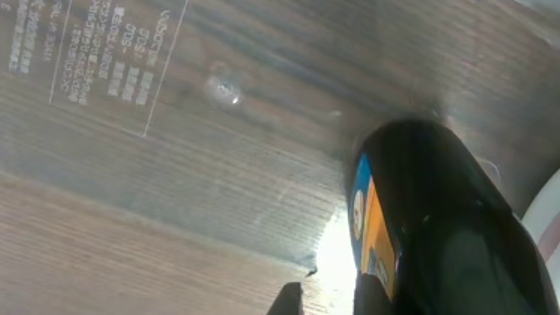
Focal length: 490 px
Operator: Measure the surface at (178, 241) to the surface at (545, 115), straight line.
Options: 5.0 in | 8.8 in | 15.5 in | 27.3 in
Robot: 5.0 in
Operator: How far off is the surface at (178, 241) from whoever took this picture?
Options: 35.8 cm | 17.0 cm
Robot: 17.0 cm
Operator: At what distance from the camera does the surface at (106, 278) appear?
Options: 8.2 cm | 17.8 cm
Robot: 17.8 cm
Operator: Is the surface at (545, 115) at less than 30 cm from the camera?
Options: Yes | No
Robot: Yes
